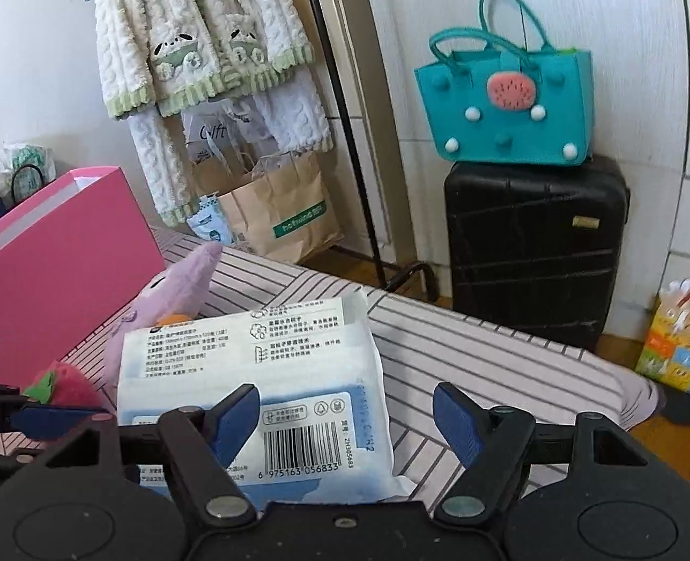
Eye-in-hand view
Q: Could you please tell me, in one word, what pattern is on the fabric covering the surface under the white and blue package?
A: Stripes
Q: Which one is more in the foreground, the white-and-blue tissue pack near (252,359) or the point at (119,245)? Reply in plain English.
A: The white-and-blue tissue pack near (252,359).
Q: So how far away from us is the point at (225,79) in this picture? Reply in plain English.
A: Maybe 889mm.
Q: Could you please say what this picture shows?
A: A gripper is in front of a white and blue plastic package and soft toys, with a pink box, a black suitcase, a teal handbag, paper bags and a fluffy jacket around them.
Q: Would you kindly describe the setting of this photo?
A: It is an indoor room with a fabric-covered surface in front and bags and clothing near the wall.
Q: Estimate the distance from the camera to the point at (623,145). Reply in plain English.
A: The point at (623,145) sits about 642mm away.
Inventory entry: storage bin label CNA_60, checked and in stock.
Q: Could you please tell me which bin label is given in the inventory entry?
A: The bin label is CNA_60.
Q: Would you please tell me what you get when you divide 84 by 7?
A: It is 12.
